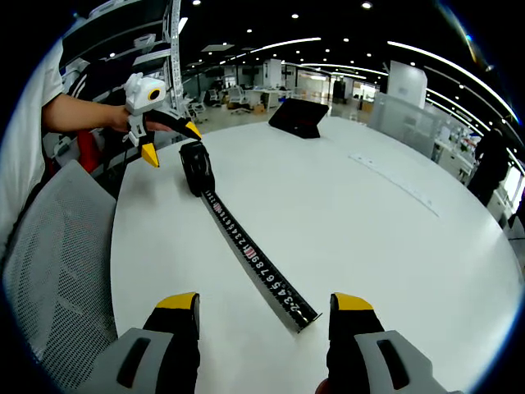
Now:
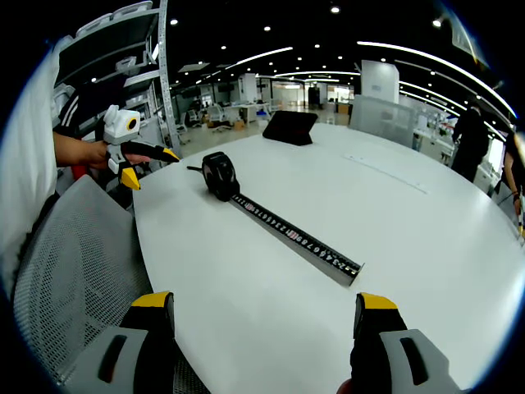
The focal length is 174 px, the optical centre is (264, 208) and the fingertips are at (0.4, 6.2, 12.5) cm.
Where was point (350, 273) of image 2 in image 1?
[301, 320]
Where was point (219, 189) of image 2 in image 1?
[192, 182]
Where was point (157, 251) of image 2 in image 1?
[124, 243]
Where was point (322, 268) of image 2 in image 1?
[272, 303]
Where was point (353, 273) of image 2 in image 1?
[305, 320]
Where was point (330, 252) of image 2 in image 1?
[285, 286]
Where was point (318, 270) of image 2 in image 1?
[267, 304]
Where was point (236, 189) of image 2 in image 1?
[211, 184]
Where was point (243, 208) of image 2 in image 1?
[211, 207]
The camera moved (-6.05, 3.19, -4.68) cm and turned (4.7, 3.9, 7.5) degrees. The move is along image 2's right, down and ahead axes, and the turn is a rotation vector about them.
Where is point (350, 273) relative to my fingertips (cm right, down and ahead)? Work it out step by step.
Same point in image 1: (301, 320)
Lens distortion: too large to triangulate
Estimated depth: about 17.1 cm
Right of the camera: about 9.8 cm
Down from the camera: about 7.4 cm
Offset = (right, down, depth) - fingertips = (9.8, 7.4, 17.1) - (0.4, 6.2, 12.5) = (9.4, 1.2, 4.6) cm
Between the fingers? no
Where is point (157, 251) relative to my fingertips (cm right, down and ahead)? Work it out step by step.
Same point in image 1: (124, 243)
Lens distortion: too large to triangulate
Estimated depth: about 23.0 cm
Right of the camera: about -16.8 cm
Down from the camera: about 6.7 cm
Offset = (right, down, depth) - fingertips = (-16.8, 6.7, 23.0) - (0.4, 6.2, 12.5) = (-17.2, 0.5, 10.5) cm
Between the fingers? no
